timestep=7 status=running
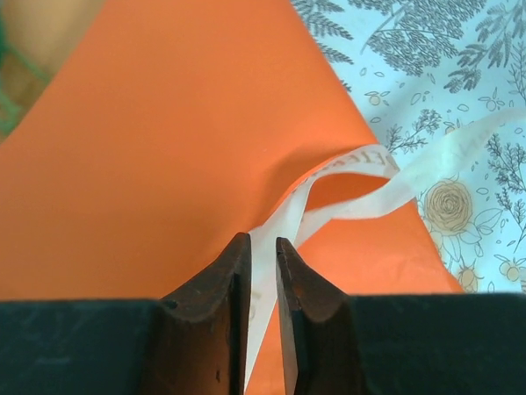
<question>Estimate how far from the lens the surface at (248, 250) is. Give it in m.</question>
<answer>0.13 metres</answer>
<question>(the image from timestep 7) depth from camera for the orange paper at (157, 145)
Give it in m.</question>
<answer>0.18 metres</answer>
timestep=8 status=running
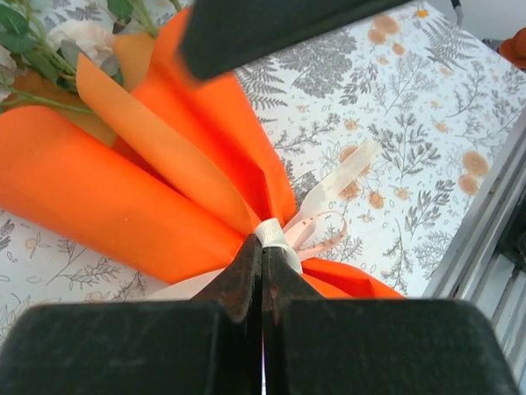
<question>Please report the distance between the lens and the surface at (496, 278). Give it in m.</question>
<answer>0.40 metres</answer>
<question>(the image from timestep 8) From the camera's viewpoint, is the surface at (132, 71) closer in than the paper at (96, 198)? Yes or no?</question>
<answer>no</answer>
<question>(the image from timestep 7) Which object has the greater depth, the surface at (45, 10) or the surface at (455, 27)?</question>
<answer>the surface at (455, 27)</answer>
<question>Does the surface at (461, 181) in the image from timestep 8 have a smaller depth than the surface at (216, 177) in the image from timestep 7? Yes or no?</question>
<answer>no</answer>
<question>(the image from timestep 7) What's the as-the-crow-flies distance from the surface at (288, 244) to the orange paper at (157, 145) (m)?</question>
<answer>0.10 metres</answer>
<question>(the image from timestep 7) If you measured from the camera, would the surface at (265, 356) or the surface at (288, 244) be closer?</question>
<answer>the surface at (288, 244)</answer>
